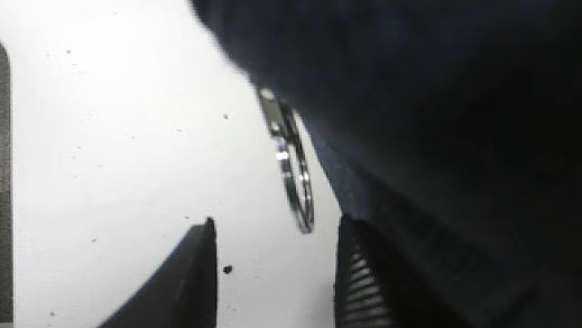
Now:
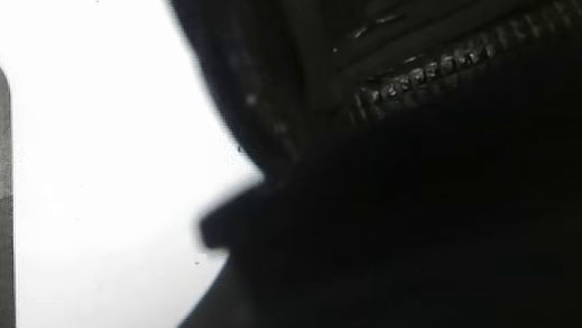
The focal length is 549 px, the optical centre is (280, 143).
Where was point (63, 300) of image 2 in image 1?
[59, 250]
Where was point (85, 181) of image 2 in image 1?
[81, 143]
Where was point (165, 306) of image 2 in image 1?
[155, 253]
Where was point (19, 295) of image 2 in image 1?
[17, 246]
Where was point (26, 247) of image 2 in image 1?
[24, 203]
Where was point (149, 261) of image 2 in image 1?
[141, 213]
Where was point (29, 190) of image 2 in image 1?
[27, 152]
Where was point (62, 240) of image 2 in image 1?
[58, 197]
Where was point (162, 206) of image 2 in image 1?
[153, 165]
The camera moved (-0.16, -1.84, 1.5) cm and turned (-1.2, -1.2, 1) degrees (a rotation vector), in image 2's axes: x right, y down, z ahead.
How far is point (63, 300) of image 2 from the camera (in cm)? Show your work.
Match in image 1: (59, 250)
Lens distortion: small
Without the rotation = (59, 250) rotated by (1.2, 1.2, -1) degrees = (75, 241)
Parallax in y = 241 - 300 = -59 px
Pixels from centre = 241 - 143 = 98 px
Depth = (focal length * move down - pixels from centre * move ahead) / parallax = (549 * (-1.84) - 98 * 1.5) / (-59) = (-1010.16 - 147) / (-59) = -1157.16 / (-59) = 19.6 cm
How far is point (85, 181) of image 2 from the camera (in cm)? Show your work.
Match in image 1: (81, 143)
Lens distortion: small
Without the rotation = (81, 143) rotated by (1.2, 1.2, -1) degrees = (94, 135)
Parallax in y = 135 - 181 = -46 px
Pixels from centre = 135 - 143 = -8 px
Depth = (focal length * move down - pixels from centre * move ahead) / parallax = (549 * (-1.84) - (-8) * 1.5) / (-46) = (-1010.16 - (-12)) / (-46) = -998.16 / (-46) = 21.7 cm
